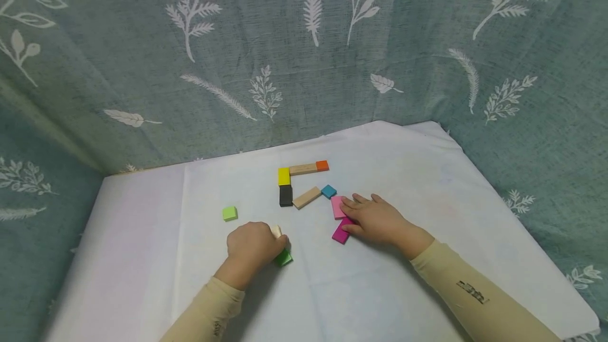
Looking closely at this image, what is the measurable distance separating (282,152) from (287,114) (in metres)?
0.12

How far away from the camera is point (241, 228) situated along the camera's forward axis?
1.451ft

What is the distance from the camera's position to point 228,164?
64.5cm

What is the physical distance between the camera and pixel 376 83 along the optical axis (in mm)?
590

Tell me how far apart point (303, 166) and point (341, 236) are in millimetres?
228

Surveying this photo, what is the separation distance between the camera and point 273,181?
59.6 cm

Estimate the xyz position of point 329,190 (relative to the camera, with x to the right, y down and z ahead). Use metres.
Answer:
(0.045, 0.054, 0.578)

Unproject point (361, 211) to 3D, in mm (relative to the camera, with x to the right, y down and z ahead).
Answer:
(103, 92, 472)

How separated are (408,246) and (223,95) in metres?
0.53

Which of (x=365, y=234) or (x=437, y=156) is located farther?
(x=437, y=156)

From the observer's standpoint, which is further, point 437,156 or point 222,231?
point 437,156

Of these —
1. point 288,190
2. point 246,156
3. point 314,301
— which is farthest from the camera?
point 246,156

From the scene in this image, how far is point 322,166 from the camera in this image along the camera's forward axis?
0.63 meters

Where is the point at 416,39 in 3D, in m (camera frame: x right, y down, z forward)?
(0.239, -0.334, 0.525)

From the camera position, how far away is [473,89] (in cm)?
57.2

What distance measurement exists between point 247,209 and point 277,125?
0.26 m

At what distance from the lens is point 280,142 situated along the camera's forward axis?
2.221ft

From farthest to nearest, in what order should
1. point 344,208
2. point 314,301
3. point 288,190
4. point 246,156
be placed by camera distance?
point 246,156
point 288,190
point 344,208
point 314,301

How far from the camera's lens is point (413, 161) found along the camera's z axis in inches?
24.39

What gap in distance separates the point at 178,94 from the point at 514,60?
721mm

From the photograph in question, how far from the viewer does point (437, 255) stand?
1.238 ft

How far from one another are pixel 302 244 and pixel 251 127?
36.1 centimetres

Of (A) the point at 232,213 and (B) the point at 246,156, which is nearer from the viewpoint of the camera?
(A) the point at 232,213
